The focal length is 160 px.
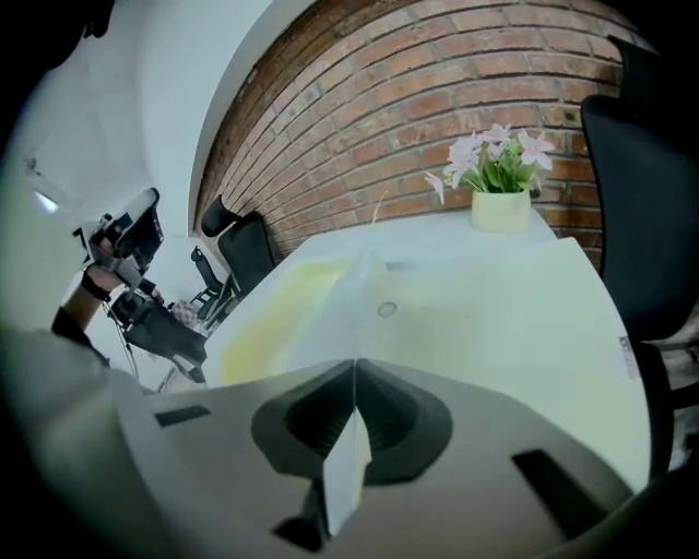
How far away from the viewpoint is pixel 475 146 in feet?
0.702

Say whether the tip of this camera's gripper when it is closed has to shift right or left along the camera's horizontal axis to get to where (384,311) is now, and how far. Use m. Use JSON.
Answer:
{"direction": "right", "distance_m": 0.052}

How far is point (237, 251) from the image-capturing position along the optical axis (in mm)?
962

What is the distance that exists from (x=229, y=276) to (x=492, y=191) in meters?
1.979

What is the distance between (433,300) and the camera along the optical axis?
0.723ft

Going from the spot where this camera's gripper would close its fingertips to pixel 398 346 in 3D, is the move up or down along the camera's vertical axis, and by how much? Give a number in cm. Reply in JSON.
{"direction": "down", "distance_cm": 3.1}

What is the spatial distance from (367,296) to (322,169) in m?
0.463

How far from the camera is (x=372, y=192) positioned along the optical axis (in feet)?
1.539

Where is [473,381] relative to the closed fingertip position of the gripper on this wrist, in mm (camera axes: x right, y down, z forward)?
(126, 50, 21)

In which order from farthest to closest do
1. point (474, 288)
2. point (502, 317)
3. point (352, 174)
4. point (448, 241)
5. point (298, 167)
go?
point (298, 167) → point (352, 174) → point (448, 241) → point (474, 288) → point (502, 317)

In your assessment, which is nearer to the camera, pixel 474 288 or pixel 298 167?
pixel 474 288

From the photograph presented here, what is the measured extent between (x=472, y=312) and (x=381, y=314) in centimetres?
12.4

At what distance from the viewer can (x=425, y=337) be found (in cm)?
18.6

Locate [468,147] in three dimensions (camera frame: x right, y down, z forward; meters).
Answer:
(0.212, -0.247, 0.222)

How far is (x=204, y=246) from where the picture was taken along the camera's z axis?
2.092 meters

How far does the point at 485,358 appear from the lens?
0.136m

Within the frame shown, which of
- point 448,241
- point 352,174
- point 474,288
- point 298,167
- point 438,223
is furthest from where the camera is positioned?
point 298,167

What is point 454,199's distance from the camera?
1.202 feet

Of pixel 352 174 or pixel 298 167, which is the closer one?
pixel 352 174

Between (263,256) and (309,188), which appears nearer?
(309,188)

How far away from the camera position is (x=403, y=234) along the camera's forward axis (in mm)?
402

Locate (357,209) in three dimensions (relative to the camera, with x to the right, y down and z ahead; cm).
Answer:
(1.0, -24.1, 53.5)

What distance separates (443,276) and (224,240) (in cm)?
131.6

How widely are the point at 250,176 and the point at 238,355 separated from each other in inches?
32.41

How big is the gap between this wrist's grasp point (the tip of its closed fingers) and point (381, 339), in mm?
116

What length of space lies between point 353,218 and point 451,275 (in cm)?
42.8

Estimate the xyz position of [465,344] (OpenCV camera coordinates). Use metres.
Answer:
(0.125, 0.073, 0.157)
